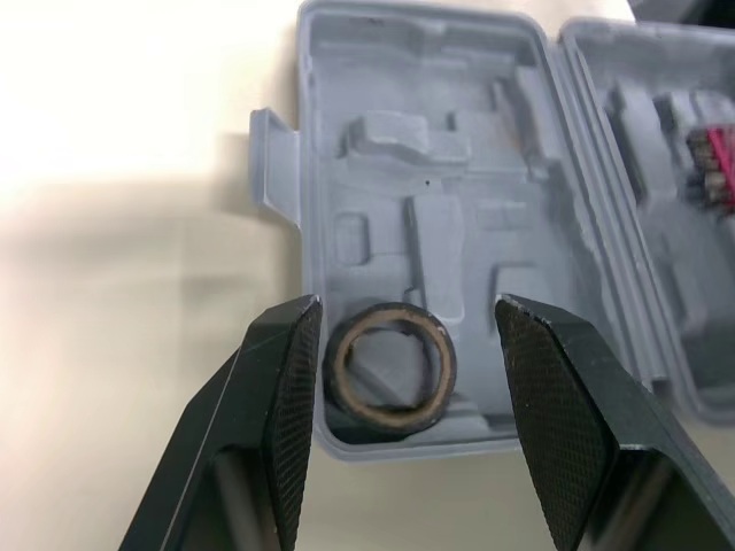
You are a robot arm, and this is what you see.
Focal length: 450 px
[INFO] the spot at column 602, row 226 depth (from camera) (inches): 7.3
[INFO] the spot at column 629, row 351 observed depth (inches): 6.5
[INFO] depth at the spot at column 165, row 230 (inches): 6.7
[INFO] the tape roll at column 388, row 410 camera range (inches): 5.7
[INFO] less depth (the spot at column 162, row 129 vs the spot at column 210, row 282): spot at column 210, row 282
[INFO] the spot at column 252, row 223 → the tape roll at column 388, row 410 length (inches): 3.4
